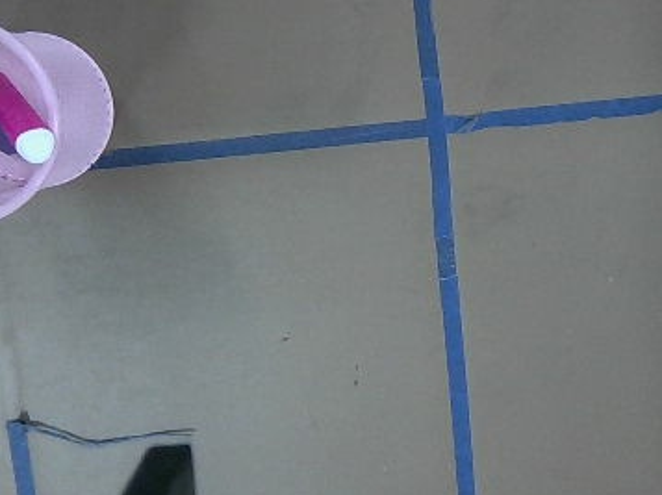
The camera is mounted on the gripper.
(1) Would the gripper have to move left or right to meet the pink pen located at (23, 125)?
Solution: Left.
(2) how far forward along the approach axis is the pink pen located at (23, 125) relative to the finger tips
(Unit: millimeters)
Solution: 208 mm.
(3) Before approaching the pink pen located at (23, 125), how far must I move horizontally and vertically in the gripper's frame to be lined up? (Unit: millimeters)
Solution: 166 mm to the left, 45 mm up.
